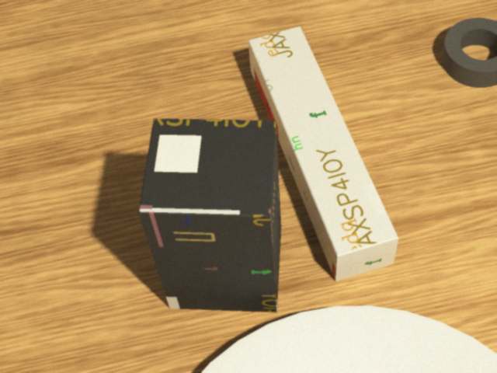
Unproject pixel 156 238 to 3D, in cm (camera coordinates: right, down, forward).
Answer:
(-5.3, 3.0, 48.3)

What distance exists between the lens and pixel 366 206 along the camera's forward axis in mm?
557

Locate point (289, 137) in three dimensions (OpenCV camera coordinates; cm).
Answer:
(2.9, -3.4, 59.1)

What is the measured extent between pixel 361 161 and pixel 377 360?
5.35 inches

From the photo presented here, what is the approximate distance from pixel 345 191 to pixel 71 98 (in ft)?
0.80

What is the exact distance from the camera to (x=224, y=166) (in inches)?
18.57

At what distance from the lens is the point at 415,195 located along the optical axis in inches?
23.76

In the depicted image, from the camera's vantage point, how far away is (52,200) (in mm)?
620

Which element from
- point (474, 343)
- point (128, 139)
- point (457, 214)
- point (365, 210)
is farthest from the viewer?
point (128, 139)

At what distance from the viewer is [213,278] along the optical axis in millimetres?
522

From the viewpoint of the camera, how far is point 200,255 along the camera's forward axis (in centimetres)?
49.7

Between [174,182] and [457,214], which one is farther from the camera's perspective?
[457,214]

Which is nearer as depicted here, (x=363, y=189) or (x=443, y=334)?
(x=443, y=334)

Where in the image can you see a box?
[322, 155]

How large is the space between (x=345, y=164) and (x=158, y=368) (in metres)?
0.19

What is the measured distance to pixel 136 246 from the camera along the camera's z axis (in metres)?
0.59

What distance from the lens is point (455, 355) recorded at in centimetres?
52.1

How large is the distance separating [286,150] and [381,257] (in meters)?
0.11
